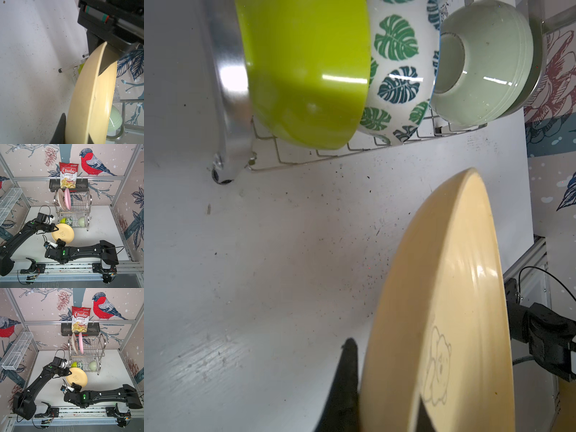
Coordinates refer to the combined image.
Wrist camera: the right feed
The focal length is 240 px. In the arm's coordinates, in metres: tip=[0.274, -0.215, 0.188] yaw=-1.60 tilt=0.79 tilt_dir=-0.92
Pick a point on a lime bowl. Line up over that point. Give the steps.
Lime bowl: at (304, 75)
Where the gripper would land: (254, 267)
Error right in the picture ~ -0.007 m, after correcting for the viewing angle (in raw pixels, the point is right of the landing spot)
Error up in the picture ~ 0.115 m
Picture right, in the arm's axes = (cos(yaw), sin(yaw)) = (cos(-1.60), sin(-1.60)) = (-0.029, -1.000)
Picture up, in the arm's axes = (-sin(yaw), cos(yaw)) = (1.000, -0.029)
Move = error right * picture right + error up * picture up = -0.007 * (-0.029, -1.000) + 0.115 * (1.000, -0.029) = (0.115, 0.004) m
Target = tip + move = (0.274, -0.215) + (0.115, 0.004) = (0.389, -0.211) m
Length of the move = sqrt(0.115**2 + 0.004**2) = 0.115 m
Lined up before the move (within 0.02 m)? 0.115 >= 0.02, so no
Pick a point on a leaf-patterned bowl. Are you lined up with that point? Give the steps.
Leaf-patterned bowl: at (397, 67)
Where the gripper would land: (254, 267)
Error right in the picture ~ 0.049 m
Error up in the picture ~ 0.133 m
Picture right, in the arm's axes = (cos(yaw), sin(yaw)) = (cos(-1.60), sin(-1.60)) = (-0.029, -1.000)
Picture up, in the arm's axes = (-sin(yaw), cos(yaw)) = (1.000, -0.029)
Move = error right * picture right + error up * picture up = 0.049 * (-0.029, -1.000) + 0.133 * (1.000, -0.029) = (0.132, -0.053) m
Target = tip + move = (0.274, -0.215) + (0.132, -0.053) = (0.406, -0.268) m
Length of the move = sqrt(0.132**2 + (-0.053)**2) = 0.142 m
Lined up (within 0.02 m)? 0.142 >= 0.02, so no
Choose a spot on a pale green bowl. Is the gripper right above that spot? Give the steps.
Pale green bowl: at (481, 63)
Where the gripper would land: (254, 267)
Error right in the picture ~ 0.162 m
Error up in the picture ~ 0.178 m
Picture right, in the arm's axes = (cos(yaw), sin(yaw)) = (cos(-1.60), sin(-1.60)) = (-0.029, -1.000)
Picture up, in the arm's axes = (-sin(yaw), cos(yaw)) = (1.000, -0.029)
Move = error right * picture right + error up * picture up = 0.162 * (-0.029, -1.000) + 0.178 * (1.000, -0.029) = (0.173, -0.167) m
Target = tip + move = (0.274, -0.215) + (0.173, -0.167) = (0.447, -0.382) m
Length of the move = sqrt(0.173**2 + (-0.167)**2) = 0.240 m
Lined up (within 0.02 m)? 0.240 >= 0.02, so no
